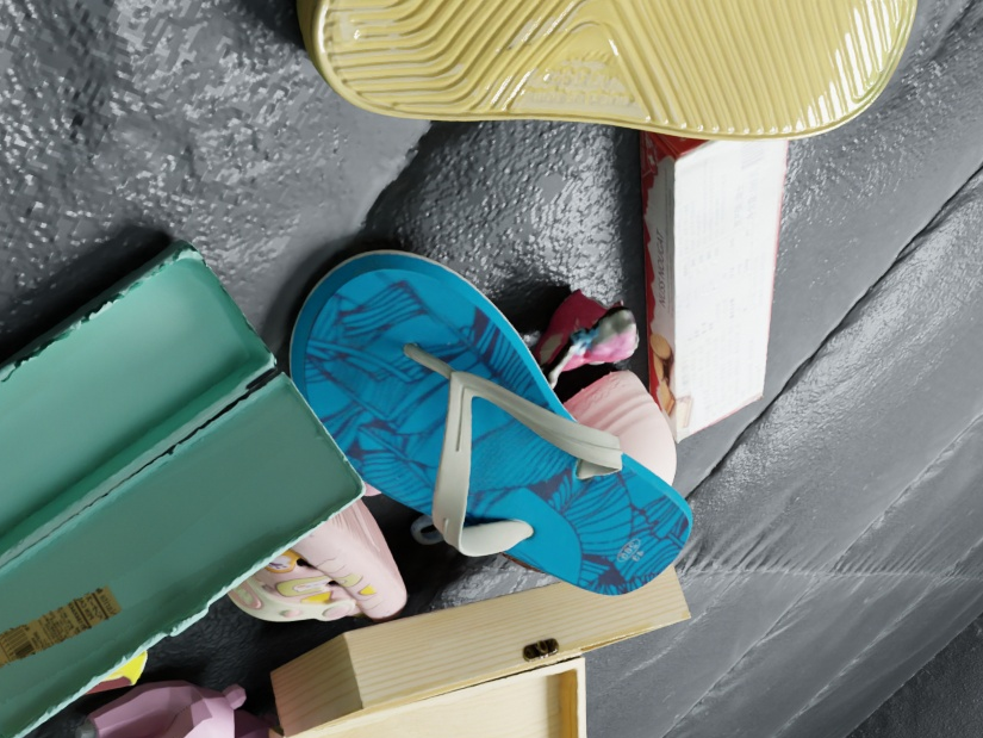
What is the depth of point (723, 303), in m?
0.65
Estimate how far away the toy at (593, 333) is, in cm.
63.4
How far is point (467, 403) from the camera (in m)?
0.55
